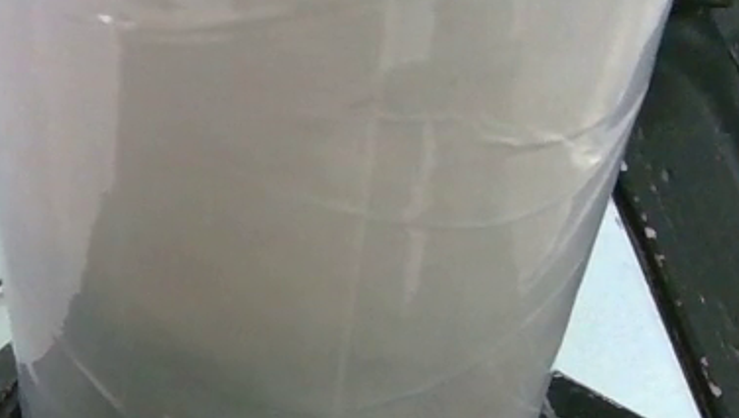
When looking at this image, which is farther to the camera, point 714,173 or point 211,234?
point 714,173

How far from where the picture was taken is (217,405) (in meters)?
0.068

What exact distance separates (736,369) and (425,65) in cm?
30.2

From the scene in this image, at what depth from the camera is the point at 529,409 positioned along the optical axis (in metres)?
0.084

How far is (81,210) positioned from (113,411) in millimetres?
20

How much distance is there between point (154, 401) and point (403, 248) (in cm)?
2.5

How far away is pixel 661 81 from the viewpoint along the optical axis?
0.381 metres

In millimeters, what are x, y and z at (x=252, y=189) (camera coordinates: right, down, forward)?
(-8, -1, 59)

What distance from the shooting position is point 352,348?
6.6 centimetres

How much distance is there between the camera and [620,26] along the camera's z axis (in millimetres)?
63

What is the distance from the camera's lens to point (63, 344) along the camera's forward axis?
71 millimetres

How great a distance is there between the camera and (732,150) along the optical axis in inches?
14.12

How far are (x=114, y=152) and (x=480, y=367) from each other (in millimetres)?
36

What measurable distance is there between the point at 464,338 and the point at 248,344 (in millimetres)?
18

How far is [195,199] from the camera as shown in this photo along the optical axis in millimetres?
60

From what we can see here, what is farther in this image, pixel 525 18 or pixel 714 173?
pixel 714 173

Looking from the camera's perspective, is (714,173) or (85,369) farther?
(714,173)

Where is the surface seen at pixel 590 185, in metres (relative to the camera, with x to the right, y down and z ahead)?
(0.018, -0.002, 0.071)

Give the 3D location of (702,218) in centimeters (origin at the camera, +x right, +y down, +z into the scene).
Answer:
(13.1, 0.4, 34.9)

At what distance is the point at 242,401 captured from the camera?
0.222ft
